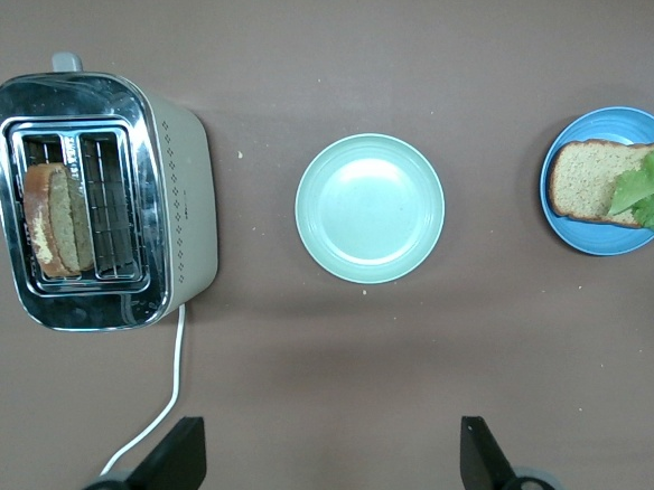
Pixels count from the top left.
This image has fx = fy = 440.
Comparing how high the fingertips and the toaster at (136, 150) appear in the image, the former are lower.
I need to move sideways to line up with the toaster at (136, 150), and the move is 8 inches to the left.
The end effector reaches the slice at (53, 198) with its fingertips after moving 10 inches to the left, 4 inches up and 9 inches forward.
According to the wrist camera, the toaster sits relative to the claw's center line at 6 inches up.
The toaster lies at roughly 16 inches from the camera.
